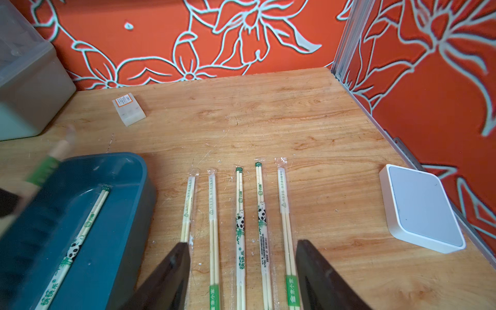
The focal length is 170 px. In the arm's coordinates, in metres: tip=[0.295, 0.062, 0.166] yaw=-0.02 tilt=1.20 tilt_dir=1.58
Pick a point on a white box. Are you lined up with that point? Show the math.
White box: pixel (421, 218)
Where the gripper would land if it went straight down: (250, 288)
Offset right in the image ≈ 0.226 m
Offset up in the image ≈ 0.069 m
Image right, in the arm's axes = (cos(yaw), sin(yaw)) = (cos(-0.02), sin(-0.02)) = (1.000, -0.020)
Image up, in the arm's axes = (-sin(yaw), cos(yaw)) = (0.020, 1.000)
Move = offset right * image right + offset up * image up = 0.226 * (1.000, -0.020) + 0.069 * (0.020, 1.000) = (0.227, 0.064) m
New position = tip + move = (0.295, 0.062) + (0.227, 0.064) = (0.522, 0.126) m
Length of the move = sqrt(0.227^2 + 0.064^2) = 0.236 m
Lined up (within 0.02 m)? 0.236 >= 0.02, so no
